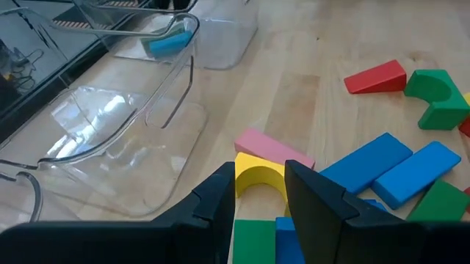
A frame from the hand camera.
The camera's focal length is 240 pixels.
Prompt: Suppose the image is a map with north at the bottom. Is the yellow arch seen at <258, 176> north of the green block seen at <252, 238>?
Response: No.

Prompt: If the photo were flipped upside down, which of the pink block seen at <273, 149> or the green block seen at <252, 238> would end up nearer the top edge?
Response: The green block.

